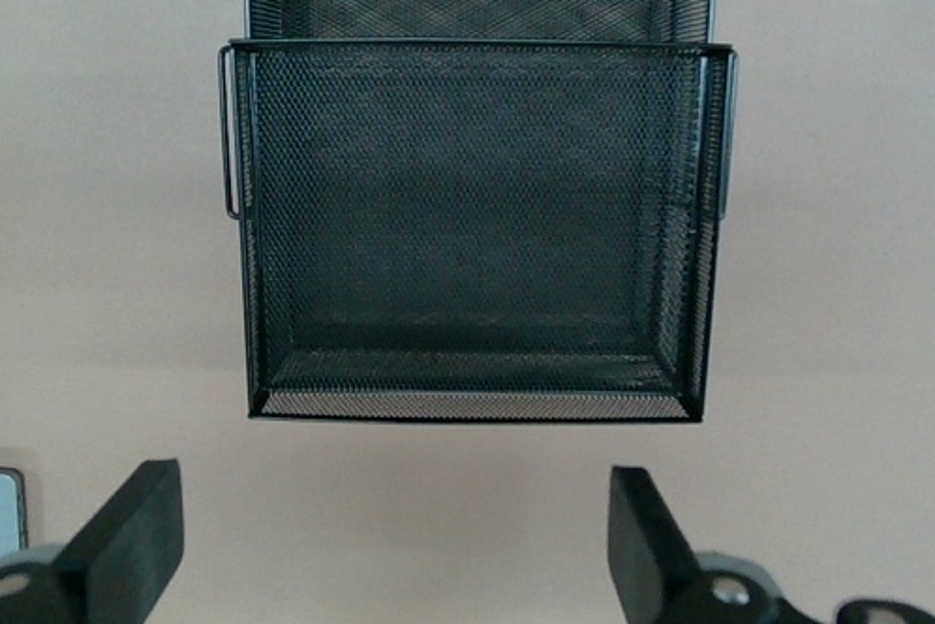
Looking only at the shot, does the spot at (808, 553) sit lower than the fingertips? Yes.
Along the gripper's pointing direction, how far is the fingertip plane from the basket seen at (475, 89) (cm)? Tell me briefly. Something like 35.6 cm.
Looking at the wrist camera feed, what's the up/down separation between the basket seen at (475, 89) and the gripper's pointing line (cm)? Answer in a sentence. You need 10.7 cm up.
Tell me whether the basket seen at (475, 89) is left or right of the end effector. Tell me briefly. Right, I think.
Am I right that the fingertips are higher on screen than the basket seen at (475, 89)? No.
